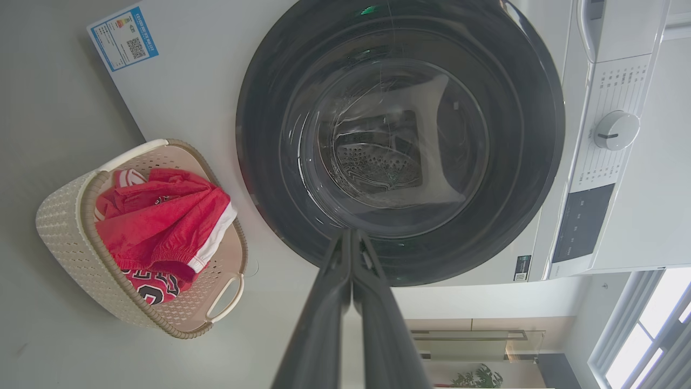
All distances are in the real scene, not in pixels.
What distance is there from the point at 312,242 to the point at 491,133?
1.084ft

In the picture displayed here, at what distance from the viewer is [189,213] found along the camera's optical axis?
13.31 inches

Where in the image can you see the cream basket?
[70,237]

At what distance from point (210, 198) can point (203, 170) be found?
0.231ft

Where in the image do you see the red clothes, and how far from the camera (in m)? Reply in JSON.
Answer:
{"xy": [161, 216], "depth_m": 0.305}

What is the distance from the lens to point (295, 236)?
464 mm

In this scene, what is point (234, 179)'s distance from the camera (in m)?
0.450

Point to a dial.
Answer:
(613, 130)

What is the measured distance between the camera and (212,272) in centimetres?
43.2

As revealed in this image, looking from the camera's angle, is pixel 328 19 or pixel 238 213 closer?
pixel 328 19

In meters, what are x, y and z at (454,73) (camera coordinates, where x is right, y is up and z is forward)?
(0.145, 0.180, 0.355)

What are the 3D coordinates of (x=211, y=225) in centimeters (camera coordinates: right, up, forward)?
(-18.1, -2.5, 35.2)

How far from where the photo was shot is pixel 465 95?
369 mm

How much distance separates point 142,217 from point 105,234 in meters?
0.040

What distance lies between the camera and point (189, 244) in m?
0.329

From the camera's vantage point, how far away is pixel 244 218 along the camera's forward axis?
0.495 meters

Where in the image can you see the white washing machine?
(189, 70)

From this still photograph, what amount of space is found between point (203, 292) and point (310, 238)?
0.618 feet

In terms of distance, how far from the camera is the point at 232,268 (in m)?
0.441
